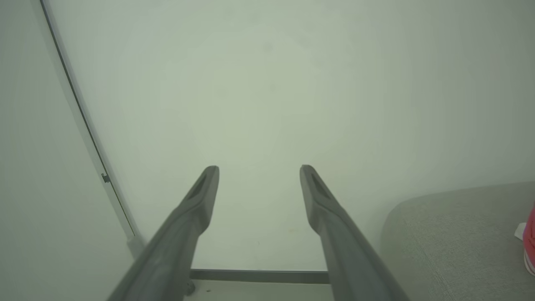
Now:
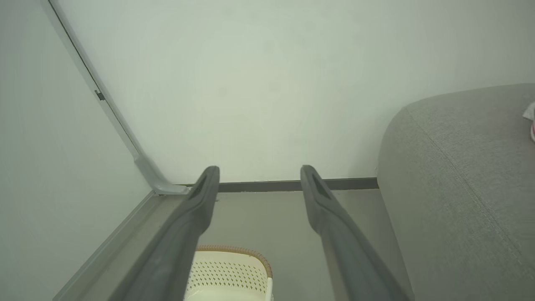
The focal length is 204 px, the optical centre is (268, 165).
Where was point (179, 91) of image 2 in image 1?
[180, 179]
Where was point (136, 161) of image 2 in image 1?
[129, 243]
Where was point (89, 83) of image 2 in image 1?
[97, 165]
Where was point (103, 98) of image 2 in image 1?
[109, 180]
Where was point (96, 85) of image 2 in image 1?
[103, 168]
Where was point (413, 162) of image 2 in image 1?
[411, 278]
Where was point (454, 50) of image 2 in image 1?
[437, 154]
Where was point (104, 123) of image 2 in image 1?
[104, 205]
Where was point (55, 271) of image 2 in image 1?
out of view
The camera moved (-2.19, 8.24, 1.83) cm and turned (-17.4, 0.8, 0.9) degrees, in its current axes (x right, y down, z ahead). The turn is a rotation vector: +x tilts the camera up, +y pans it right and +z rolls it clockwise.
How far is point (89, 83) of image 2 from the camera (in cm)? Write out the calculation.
Match in image 1: (97, 165)
Lens distortion: too large to triangulate
Estimated depth ≈ 66.3 cm
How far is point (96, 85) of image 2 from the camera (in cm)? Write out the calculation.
Match in image 1: (103, 168)
Lens distortion: too large to triangulate
Estimated depth ≈ 68.3 cm
